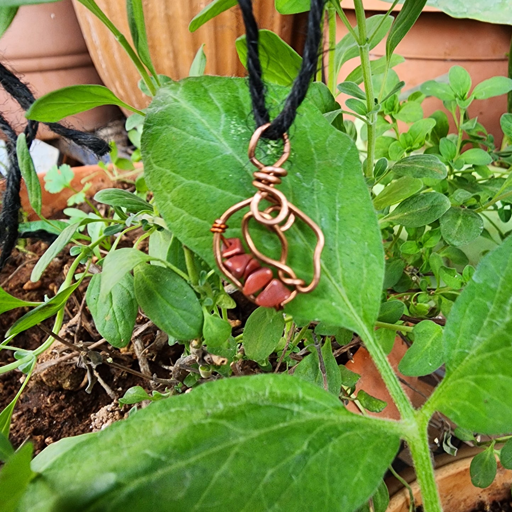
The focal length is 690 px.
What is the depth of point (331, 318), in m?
0.175
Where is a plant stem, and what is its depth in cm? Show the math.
Position in the image: (389, 377)
Edge pixels: (364, 328), (429, 511)
Apparent span = √((429 - 364)² + (511 - 328)²) = 194 px
Physical span ≈ 4.9 cm
Distance = focal length · physical span / apparent span = 690 · 4.9 / 194 = 17.4 cm
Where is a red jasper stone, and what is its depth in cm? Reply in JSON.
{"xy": [273, 294], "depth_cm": 17.4}
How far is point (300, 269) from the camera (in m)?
0.178
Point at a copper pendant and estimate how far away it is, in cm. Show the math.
Position in the image: (252, 263)
Edge pixels: (264, 124), (265, 305)
Apparent span = √((265 - 264)² + (305 - 124)²) = 181 px
Physical span ≈ 4.6 cm
Distance = focal length · physical span / apparent span = 690 · 4.6 / 181 = 17.5 cm
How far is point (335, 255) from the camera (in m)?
0.178
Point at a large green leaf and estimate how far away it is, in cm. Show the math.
Position in the image: (224, 179)
Edge pixels: (155, 99), (380, 285)
Apparent span = √((380 - 155)² + (285 - 99)²) = 292 px
Physical span ≈ 7.7 cm
Distance = focal length · physical span / apparent span = 690 · 7.7 / 292 = 18.2 cm
